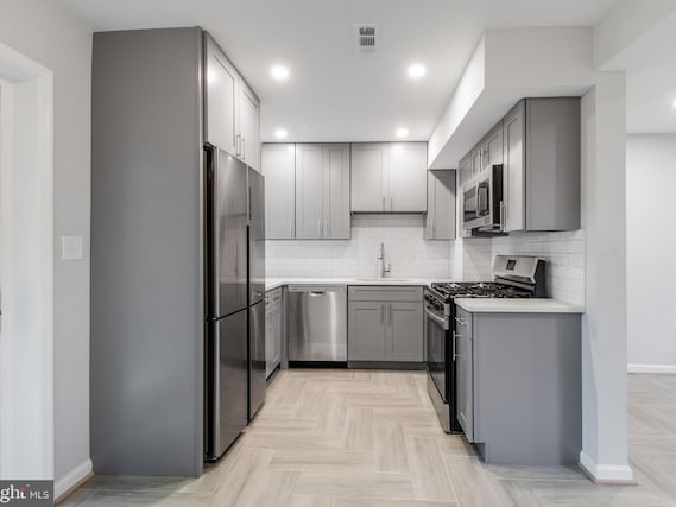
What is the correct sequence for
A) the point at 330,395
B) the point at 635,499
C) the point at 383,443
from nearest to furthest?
the point at 635,499 → the point at 383,443 → the point at 330,395

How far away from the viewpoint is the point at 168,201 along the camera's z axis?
2.27 meters

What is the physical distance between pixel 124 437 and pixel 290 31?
2.45 meters

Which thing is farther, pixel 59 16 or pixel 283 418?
pixel 283 418

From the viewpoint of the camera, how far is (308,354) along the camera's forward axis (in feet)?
14.2

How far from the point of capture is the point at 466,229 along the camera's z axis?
398 cm

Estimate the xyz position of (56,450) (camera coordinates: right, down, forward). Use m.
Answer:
(-1.39, 0.98, 2.06)

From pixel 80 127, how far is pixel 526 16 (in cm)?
245

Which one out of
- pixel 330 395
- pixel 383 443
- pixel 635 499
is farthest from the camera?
pixel 330 395

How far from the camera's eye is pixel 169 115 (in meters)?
2.27

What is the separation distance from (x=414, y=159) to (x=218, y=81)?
2654 mm

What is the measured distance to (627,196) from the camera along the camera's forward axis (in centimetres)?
401

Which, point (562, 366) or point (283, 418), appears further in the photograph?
point (283, 418)

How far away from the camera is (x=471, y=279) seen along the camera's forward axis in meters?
4.30

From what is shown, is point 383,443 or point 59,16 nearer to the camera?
point 59,16

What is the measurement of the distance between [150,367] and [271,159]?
2.95 metres

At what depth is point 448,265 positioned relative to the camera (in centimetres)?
490

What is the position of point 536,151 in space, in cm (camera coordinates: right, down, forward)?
(120, -62, 241)

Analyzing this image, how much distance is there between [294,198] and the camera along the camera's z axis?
4.66 metres

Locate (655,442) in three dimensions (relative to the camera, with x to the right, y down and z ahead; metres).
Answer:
(2.08, 1.24, 2.58)

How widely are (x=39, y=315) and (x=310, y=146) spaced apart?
327 cm

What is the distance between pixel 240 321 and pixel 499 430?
1730mm

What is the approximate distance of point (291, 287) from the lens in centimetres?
435
